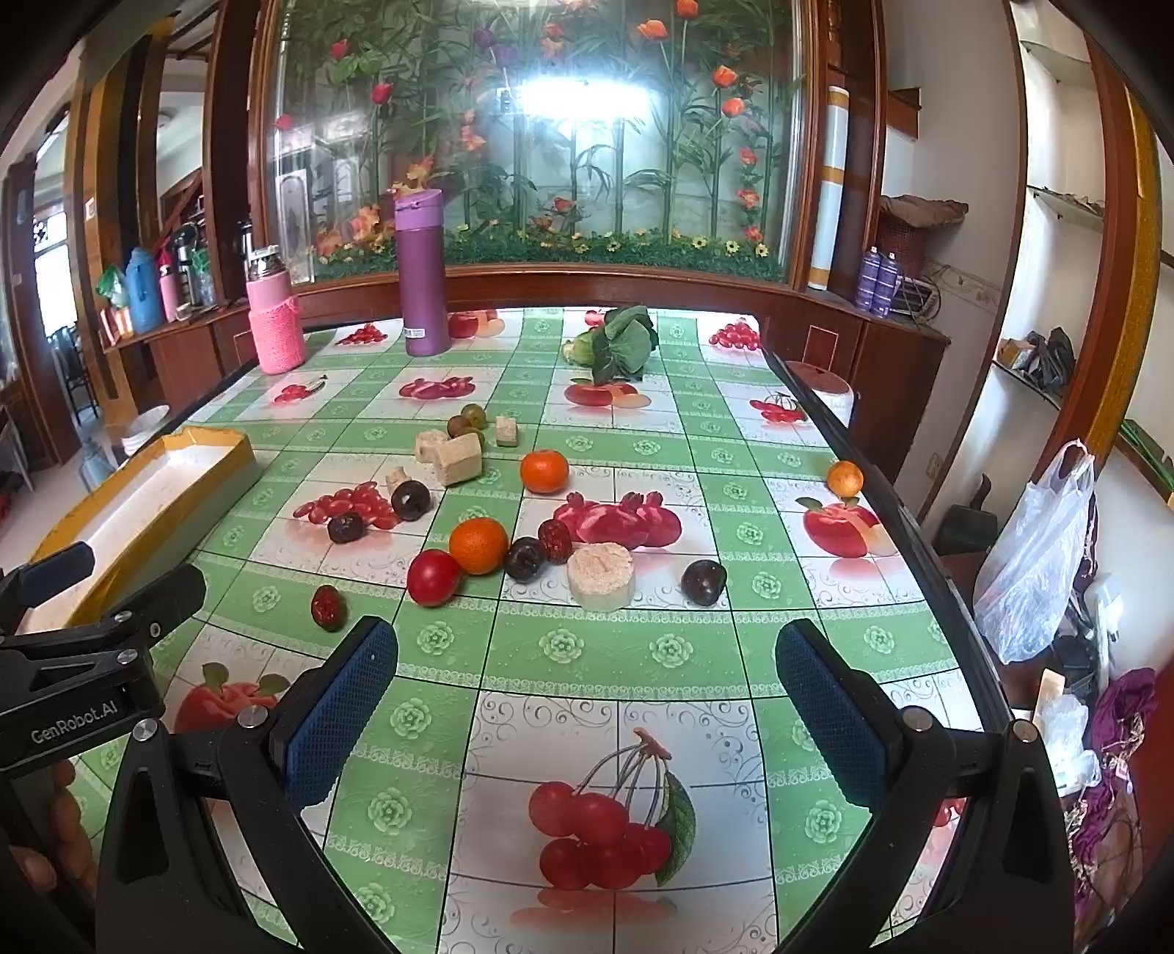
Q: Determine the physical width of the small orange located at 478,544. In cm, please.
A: 3.4 cm
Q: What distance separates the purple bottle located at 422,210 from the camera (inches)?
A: 17.5 in
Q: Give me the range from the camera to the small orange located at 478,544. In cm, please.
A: 25.0 cm
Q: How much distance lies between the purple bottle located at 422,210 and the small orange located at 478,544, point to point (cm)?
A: 43.9 cm
